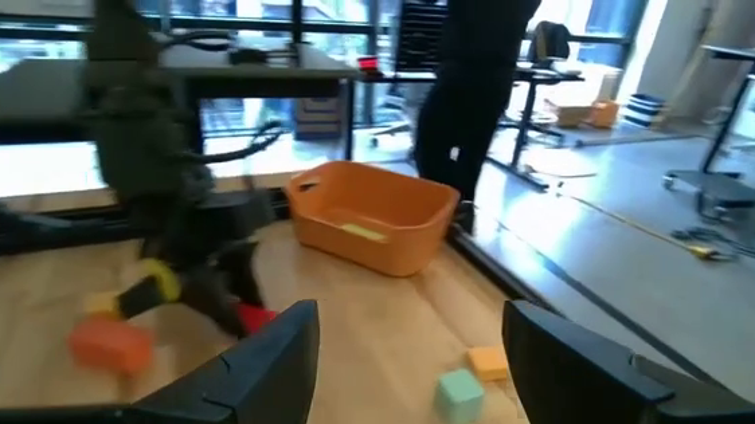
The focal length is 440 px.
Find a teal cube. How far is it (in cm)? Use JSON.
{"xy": [461, 393], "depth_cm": 35.0}
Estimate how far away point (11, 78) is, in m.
0.982
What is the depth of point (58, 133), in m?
0.803
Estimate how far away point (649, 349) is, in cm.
176.2
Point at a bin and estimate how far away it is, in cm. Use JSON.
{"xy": [371, 214], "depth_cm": 65.4}
